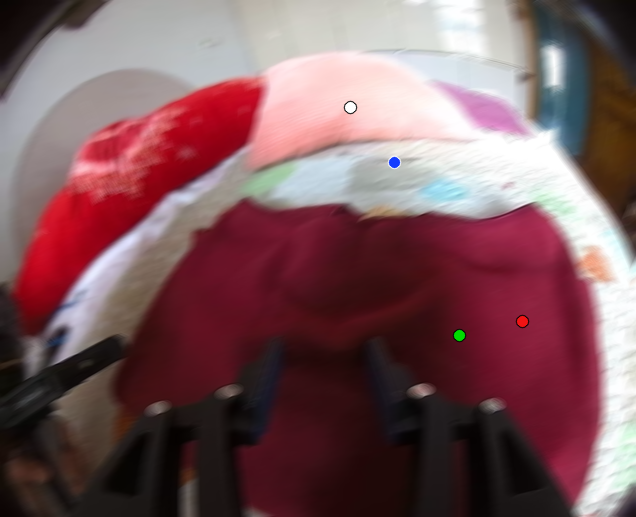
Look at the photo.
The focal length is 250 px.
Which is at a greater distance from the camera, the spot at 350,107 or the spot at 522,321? the spot at 350,107
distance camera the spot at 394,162 309 millimeters, roughly.
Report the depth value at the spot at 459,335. The spot at 459,335 sits about 119 millimeters away.
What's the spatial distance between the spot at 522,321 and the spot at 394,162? Around 276 millimeters.
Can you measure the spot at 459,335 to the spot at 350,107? Best guess: 362 millimeters.
